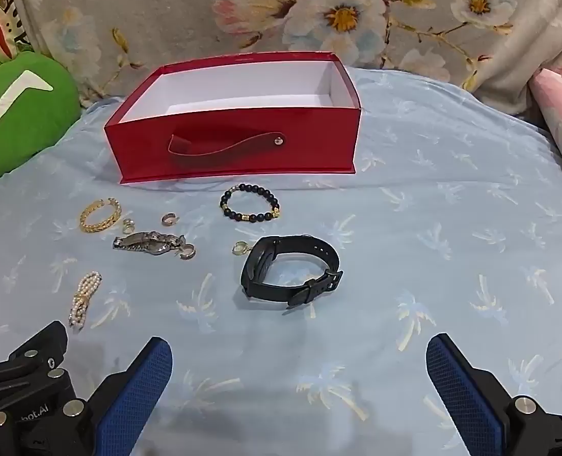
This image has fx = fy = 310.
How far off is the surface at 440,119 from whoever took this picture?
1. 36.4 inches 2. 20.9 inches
2.
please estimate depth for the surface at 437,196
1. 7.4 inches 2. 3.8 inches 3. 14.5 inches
3.
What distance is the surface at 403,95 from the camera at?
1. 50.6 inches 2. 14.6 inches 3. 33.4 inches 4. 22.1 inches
4.
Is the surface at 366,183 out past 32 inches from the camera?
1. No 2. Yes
1.
